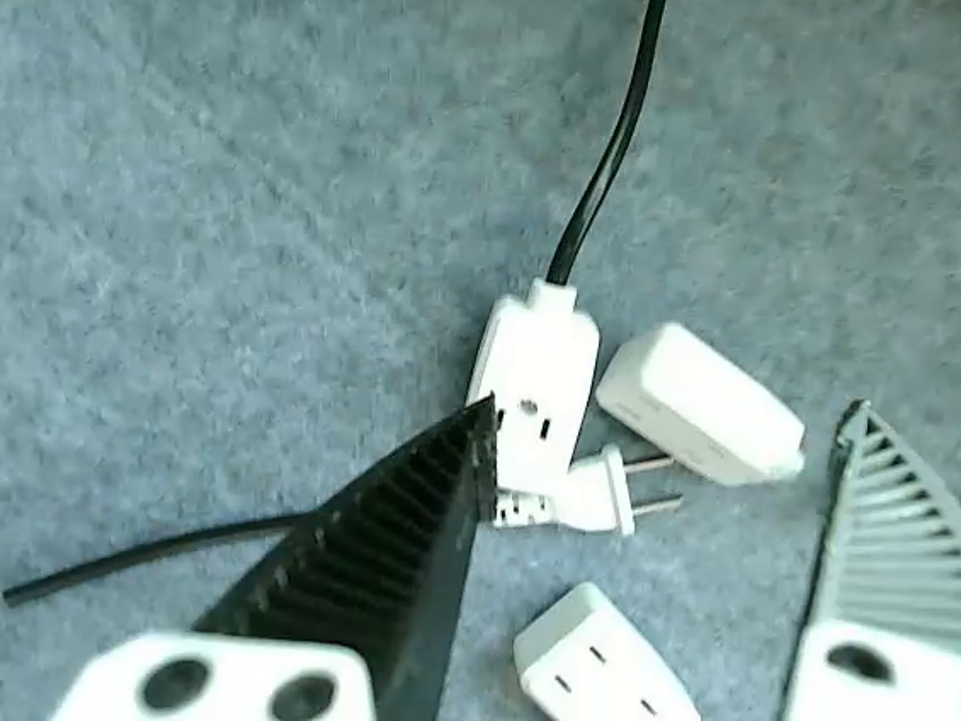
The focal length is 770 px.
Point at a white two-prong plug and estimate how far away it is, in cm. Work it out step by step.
Pixel: (591, 500)
Endpoints: (586, 530), (591, 457)
Size in pixels = √((591 - 586)² + (530 - 457)²) = 73 px
Actual size ≈ 2.0 cm
Depth = focal length · actual size / size in pixels = 770 · 2.0 / 73 = 21.1 cm
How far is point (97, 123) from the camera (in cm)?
20.6
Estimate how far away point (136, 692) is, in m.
0.07
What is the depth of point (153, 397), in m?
0.21
